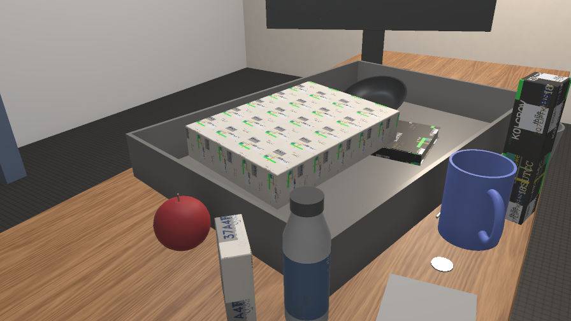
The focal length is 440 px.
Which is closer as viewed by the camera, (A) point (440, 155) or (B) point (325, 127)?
(B) point (325, 127)

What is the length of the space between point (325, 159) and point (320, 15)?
611 mm

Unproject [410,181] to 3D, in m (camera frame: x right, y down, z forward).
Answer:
(0.150, 0.025, 0.528)

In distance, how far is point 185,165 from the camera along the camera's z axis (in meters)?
0.575

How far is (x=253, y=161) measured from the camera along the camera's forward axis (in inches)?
22.99

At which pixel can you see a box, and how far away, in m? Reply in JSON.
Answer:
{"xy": [291, 139], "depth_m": 0.638}

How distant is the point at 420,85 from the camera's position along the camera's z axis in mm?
952

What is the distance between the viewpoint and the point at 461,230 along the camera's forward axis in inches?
20.54

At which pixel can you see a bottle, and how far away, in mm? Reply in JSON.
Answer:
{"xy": [306, 257], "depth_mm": 381}

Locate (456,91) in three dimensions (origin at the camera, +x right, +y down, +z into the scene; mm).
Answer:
(351, -142, 899)

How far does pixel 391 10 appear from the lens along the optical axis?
42.31 inches

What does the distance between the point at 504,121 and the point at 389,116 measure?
186mm

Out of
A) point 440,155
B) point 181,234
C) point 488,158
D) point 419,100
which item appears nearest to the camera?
point 181,234

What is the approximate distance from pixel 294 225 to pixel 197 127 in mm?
345

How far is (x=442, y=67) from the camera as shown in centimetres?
125.9

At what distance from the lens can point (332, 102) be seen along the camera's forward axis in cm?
75.9

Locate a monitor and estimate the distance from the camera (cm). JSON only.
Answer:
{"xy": [381, 18], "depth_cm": 108.7}

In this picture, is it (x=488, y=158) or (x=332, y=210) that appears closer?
(x=488, y=158)

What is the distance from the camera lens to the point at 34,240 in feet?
1.841

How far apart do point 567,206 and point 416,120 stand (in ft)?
5.964
